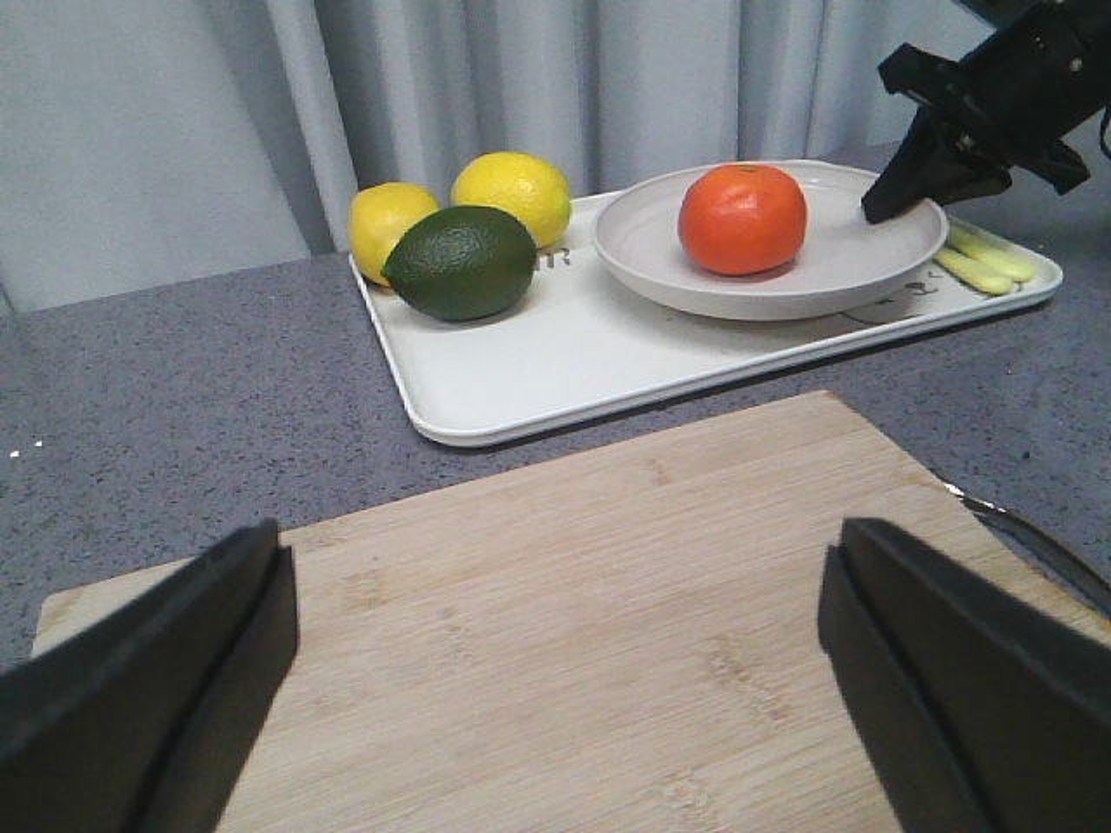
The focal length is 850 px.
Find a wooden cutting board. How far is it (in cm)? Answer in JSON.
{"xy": [568, 642], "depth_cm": 27.5}
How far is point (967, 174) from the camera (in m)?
0.476
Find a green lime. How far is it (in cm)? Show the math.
Pixel: (460, 268)
Edge pixels: (418, 309), (511, 216)
Apparent size = sqrt((511 - 418)**2 + (309 - 216)**2) = 132 px
Physical size ~ 7.4 cm
Depth = focal length * physical size / apparent size = 850 * 7.4 / 132 = 47.7 cm
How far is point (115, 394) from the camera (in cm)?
46.0
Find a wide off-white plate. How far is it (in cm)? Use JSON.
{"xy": [851, 261], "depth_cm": 51.6}
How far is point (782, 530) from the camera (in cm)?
31.4
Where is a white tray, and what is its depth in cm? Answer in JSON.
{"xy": [584, 351], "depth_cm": 46.2}
